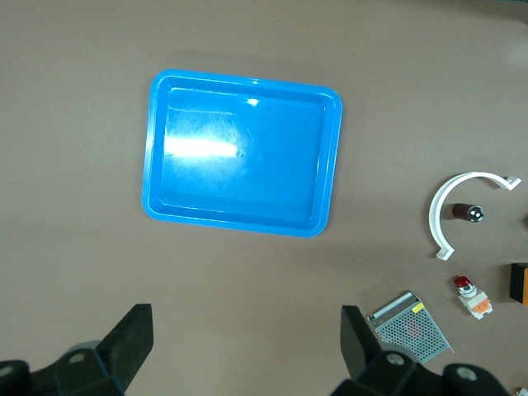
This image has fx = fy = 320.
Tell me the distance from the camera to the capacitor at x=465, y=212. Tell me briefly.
Approximately 55.8cm.
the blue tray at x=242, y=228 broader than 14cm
Yes.
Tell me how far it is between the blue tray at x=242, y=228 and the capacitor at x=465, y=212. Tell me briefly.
39.5cm
